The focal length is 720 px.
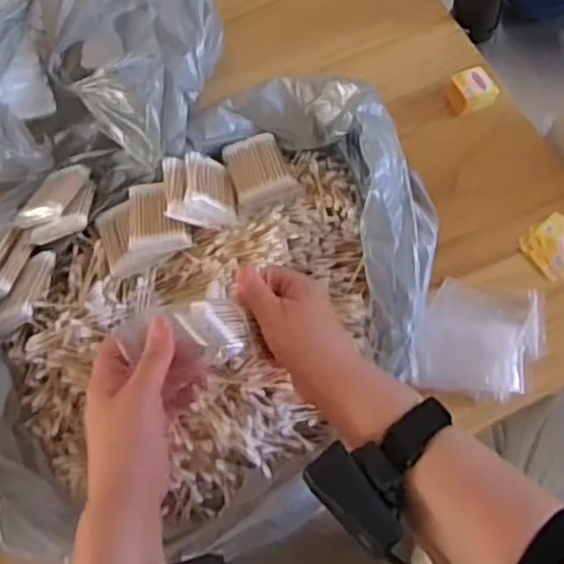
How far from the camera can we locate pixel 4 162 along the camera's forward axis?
723 millimetres

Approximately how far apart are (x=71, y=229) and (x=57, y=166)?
0.304 feet

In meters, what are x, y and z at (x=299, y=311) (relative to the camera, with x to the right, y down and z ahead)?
(0.015, 0.020, 0.572)

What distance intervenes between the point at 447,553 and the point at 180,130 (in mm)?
458

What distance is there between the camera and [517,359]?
710 millimetres

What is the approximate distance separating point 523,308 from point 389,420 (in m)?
0.29

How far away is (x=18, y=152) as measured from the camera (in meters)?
0.72

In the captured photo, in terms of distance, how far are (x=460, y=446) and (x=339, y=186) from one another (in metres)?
0.32

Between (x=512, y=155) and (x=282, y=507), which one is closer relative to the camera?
(x=282, y=507)

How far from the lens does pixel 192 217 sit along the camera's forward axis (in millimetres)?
687

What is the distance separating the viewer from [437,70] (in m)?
0.86

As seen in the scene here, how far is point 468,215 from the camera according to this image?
793 millimetres

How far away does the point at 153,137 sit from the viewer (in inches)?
28.42

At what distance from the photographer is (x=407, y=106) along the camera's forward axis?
2.787 ft

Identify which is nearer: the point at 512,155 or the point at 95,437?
the point at 95,437

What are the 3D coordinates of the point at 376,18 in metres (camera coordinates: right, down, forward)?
(0.131, -0.362, 0.935)

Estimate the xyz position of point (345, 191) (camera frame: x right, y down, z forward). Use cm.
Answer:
(6.5, -9.4, 72.0)

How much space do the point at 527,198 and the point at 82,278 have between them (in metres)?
0.48

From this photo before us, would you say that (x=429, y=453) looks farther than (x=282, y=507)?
No

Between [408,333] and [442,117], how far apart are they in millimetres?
323

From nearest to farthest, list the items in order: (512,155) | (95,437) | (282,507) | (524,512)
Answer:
(524,512)
(95,437)
(282,507)
(512,155)

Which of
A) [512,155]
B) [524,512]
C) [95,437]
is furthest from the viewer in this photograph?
[512,155]

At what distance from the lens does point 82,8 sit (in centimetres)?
74.3
